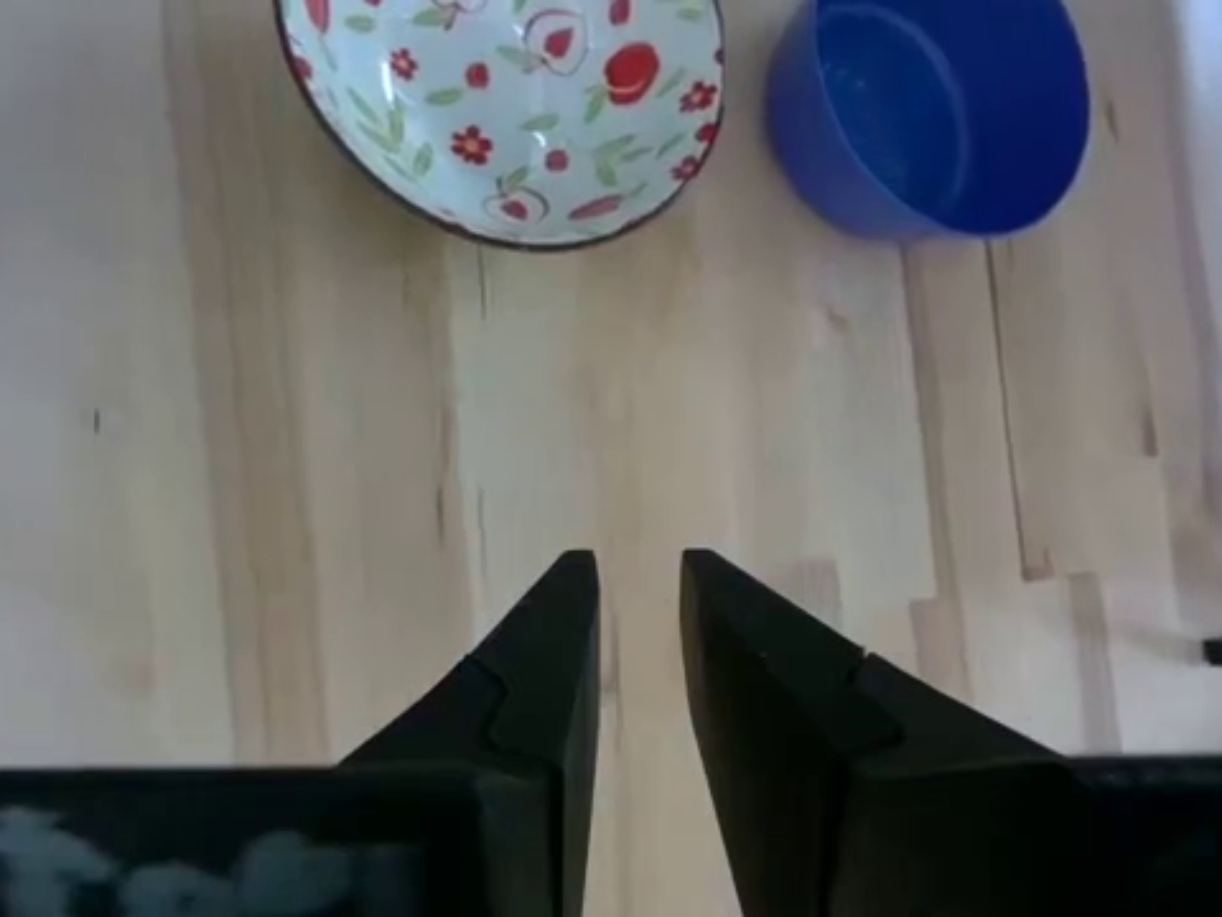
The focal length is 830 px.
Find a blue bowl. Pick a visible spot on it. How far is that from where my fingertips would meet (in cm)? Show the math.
Where the fingertips would meet: pixel (657, 601), depth ~ 10.9 cm
Blue bowl: pixel (925, 100), depth ~ 32.8 cm
Forward = object depth - fingertip depth = 32.8 - 10.9 = 21.9 cm
Right of the fingertips ~ 12.9 cm
Down from the fingertips ~ -16.2 cm
Distance = sqrt(forward**2 + right**2 + down**2) = sqrt(21.9**2 + 12.9**2 + (-16.2)**2) = 30.1 cm
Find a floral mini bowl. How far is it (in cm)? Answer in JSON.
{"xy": [523, 110], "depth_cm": 25.8}
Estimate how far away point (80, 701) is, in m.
0.214
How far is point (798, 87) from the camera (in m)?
0.272
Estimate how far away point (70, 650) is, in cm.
21.4
